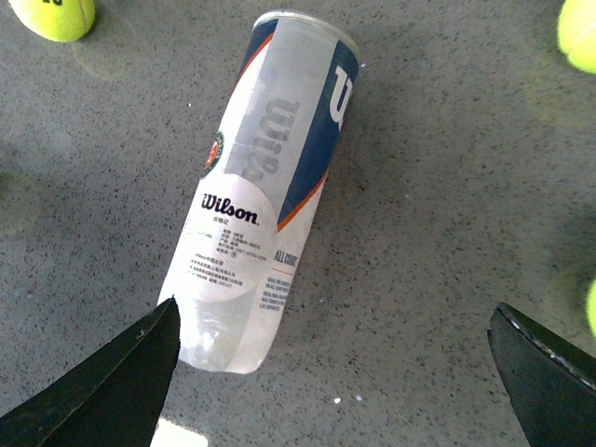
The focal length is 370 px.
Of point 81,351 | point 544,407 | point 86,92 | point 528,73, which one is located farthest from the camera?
point 86,92

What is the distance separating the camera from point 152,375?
0.084 meters

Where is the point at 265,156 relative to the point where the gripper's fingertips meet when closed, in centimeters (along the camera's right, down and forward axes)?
(-2.6, -6.2, 10.6)

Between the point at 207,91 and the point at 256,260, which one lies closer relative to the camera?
the point at 256,260

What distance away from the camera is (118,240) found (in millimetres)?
305

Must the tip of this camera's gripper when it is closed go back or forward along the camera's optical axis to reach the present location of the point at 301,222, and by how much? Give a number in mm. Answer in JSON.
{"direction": "forward", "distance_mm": 119}

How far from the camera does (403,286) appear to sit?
0.239 m

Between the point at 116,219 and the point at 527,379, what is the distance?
0.308 metres

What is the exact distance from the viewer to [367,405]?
9.04 inches

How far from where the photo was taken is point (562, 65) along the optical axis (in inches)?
9.58

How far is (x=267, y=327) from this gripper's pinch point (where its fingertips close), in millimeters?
116

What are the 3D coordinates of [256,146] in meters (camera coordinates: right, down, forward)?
(-0.023, -0.045, 0.206)

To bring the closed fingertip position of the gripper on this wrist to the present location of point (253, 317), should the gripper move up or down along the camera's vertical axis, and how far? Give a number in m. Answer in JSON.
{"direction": "down", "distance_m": 0.026}

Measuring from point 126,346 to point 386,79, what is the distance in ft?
0.852

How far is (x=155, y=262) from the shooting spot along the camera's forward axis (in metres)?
0.291

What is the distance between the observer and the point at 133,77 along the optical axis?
343 mm

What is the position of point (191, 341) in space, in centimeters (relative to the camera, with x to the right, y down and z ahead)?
(-5.6, 5.9, 19.3)

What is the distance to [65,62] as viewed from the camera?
37.1 cm

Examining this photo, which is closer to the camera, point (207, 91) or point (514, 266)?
point (514, 266)

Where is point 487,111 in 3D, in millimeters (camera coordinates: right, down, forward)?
(128, -79, 250)

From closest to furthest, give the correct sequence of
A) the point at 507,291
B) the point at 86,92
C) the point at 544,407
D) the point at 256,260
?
the point at 544,407, the point at 256,260, the point at 507,291, the point at 86,92

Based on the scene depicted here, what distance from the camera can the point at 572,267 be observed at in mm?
216

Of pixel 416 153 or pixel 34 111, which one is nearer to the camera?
pixel 416 153

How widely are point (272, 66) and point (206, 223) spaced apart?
0.097 metres

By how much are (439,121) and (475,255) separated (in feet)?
0.314

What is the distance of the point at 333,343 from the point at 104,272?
0.195m

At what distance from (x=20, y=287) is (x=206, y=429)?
214 mm
